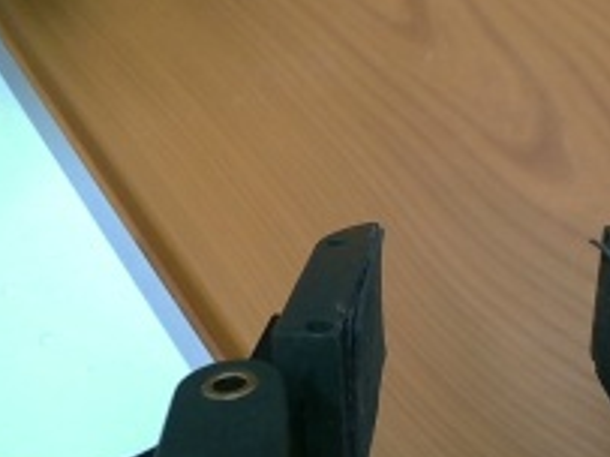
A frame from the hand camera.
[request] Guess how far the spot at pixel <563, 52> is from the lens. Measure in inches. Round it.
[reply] Approx. 9 inches.
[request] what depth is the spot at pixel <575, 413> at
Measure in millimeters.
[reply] Approx. 162 millimeters.
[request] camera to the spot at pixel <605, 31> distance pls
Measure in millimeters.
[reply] Approx. 226 millimeters.
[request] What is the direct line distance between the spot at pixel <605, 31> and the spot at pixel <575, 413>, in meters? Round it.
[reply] Approx. 0.14 meters.
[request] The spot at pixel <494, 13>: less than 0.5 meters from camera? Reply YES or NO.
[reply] YES.
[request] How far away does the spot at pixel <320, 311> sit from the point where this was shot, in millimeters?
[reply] Approx. 78 millimeters.
